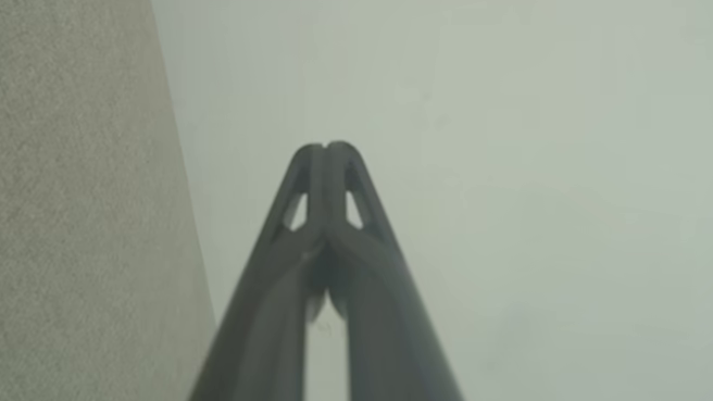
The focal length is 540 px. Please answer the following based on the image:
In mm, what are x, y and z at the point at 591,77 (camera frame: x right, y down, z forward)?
(298, -156, 665)

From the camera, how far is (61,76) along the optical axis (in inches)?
9.82

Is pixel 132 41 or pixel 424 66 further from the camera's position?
pixel 424 66

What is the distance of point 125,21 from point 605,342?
3.021 ft

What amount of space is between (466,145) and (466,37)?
6.40 inches

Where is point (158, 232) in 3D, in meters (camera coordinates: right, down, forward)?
(-0.147, 0.023, 0.398)

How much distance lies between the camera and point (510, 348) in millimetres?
1013

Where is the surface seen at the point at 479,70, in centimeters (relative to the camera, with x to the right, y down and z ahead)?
(15.2, -16.2, 64.7)

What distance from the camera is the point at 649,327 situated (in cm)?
92.6

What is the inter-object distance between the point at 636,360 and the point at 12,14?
101.9 centimetres

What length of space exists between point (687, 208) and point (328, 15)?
636 mm

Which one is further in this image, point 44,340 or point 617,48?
point 617,48

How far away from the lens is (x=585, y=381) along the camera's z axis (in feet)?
3.16

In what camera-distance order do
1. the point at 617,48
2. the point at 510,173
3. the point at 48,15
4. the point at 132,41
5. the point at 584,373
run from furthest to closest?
the point at 584,373
the point at 510,173
the point at 617,48
the point at 132,41
the point at 48,15

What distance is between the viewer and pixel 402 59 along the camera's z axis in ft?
2.07

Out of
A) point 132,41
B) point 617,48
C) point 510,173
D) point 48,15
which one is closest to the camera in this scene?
point 48,15

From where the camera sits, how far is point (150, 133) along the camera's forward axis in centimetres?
37.5

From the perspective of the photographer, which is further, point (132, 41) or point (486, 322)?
point (486, 322)

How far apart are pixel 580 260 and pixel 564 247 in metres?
0.05

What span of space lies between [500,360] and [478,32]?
0.65 m

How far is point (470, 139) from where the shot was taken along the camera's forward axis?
28.35 inches

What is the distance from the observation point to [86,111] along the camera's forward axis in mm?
277

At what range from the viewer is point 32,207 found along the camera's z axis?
0.23m
